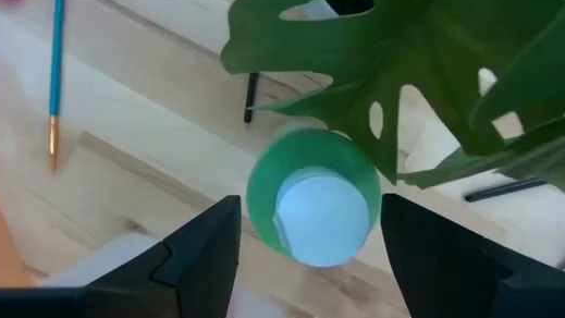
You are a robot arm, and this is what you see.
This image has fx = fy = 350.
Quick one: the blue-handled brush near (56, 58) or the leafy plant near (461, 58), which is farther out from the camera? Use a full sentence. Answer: Of the pair the leafy plant near (461, 58) and the blue-handled brush near (56, 58), the one farther out is the blue-handled brush.
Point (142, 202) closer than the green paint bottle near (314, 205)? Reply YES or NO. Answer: NO
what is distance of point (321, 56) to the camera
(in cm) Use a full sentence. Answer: The distance from the camera to point (321, 56) comes out to 9.5 centimeters.
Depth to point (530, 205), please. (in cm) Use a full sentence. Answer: Relative to the camera, point (530, 205) sits at a depth of 26.8 centimeters.
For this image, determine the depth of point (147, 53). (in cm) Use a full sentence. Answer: The estimated depth of point (147, 53) from the camera is 25.6 centimeters.
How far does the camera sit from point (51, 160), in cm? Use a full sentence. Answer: Relative to the camera, point (51, 160) sits at a depth of 26.7 centimeters.
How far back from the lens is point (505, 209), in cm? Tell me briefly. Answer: Along the camera's viewing axis, point (505, 209) is 26.8 centimeters out.
